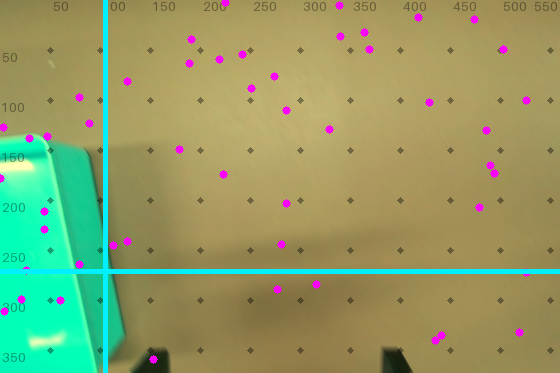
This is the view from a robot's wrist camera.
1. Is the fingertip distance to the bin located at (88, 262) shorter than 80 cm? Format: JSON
{"estimate": true}
